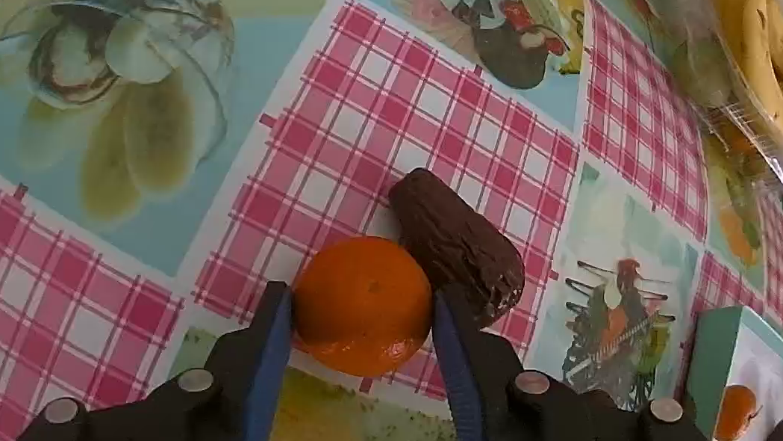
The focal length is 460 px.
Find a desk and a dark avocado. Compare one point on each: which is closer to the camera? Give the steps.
Desk: pixel (0, 306), depth ≈ 9.9 cm
Dark avocado: pixel (454, 250), depth ≈ 13.2 cm
Compare the depths: 9.9 < 13.2
Closer to the camera: desk
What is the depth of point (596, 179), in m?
0.194
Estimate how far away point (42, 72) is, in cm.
12.2
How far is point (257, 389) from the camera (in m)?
0.078
